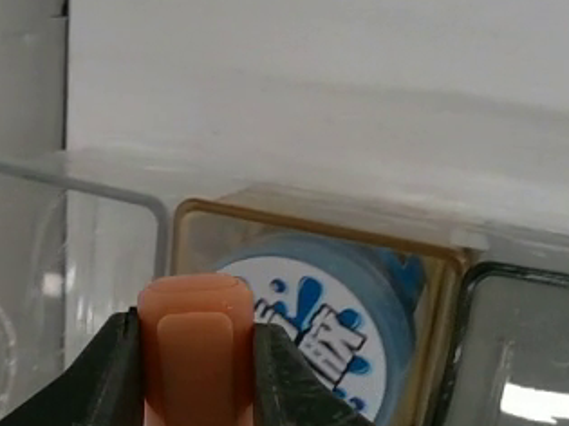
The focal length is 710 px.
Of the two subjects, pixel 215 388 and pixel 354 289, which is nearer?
pixel 215 388

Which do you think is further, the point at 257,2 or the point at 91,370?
the point at 257,2

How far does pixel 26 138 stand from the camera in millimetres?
306

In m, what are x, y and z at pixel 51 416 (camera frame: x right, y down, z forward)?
(-0.030, 0.027, 0.089)

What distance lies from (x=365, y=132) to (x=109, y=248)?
0.364ft

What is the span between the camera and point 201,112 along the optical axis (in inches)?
10.12

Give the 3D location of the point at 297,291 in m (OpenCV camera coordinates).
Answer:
(0.003, 0.020, 0.181)

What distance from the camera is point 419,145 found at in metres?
0.237

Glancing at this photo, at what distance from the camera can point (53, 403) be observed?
9.4 centimetres

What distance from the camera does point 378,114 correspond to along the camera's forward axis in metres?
0.239

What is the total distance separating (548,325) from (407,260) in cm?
8.0

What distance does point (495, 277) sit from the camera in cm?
17.1

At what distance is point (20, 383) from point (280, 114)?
7.26 inches

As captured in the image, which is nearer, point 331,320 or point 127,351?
point 127,351

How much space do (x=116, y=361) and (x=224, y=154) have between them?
152 mm

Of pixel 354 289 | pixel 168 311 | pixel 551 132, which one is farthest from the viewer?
pixel 551 132

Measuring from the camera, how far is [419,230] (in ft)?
0.662

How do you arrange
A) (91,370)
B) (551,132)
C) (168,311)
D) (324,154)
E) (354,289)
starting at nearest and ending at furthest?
(91,370)
(168,311)
(354,289)
(551,132)
(324,154)

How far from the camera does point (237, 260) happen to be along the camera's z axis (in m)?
0.185

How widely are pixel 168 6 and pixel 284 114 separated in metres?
0.057

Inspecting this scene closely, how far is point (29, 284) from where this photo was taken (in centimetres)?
32.4

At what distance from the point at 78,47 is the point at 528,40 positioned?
158 mm

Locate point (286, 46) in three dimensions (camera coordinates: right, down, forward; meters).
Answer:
(0.000, -0.056, 0.244)
